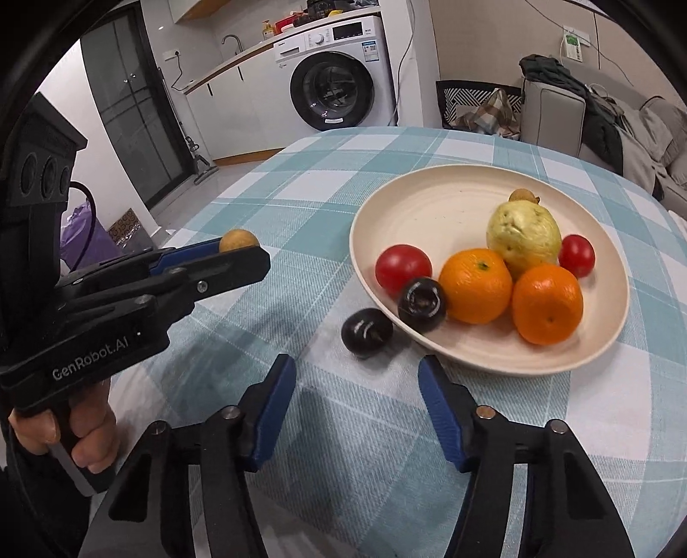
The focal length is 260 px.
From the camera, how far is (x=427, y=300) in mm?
120

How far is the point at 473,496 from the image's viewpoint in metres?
0.04

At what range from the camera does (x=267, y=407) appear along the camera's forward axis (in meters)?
0.08

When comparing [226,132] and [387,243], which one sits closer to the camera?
[387,243]

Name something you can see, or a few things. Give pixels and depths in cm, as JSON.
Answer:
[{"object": "dark round plum", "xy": [366, 326], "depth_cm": 13.0}, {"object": "cream oval plate", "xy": [430, 202], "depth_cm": 21.4}]

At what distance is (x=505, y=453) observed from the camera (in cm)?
5.5

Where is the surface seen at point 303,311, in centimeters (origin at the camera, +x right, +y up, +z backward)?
(-3.5, -1.1, -17.2)

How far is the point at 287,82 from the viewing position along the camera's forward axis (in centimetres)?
144.2

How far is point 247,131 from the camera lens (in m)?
1.94

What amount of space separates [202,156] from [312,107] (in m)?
1.51

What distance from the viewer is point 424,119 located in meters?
1.47

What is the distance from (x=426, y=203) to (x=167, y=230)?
2.13 meters

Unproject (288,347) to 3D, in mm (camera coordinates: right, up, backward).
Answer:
(-41, -32, -156)

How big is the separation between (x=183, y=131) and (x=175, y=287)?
3003 millimetres

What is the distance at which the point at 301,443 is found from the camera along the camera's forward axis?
11.7cm

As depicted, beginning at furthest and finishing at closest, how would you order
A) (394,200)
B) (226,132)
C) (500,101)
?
(226,132) > (500,101) > (394,200)

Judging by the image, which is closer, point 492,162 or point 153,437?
point 153,437

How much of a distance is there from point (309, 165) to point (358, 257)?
262 mm
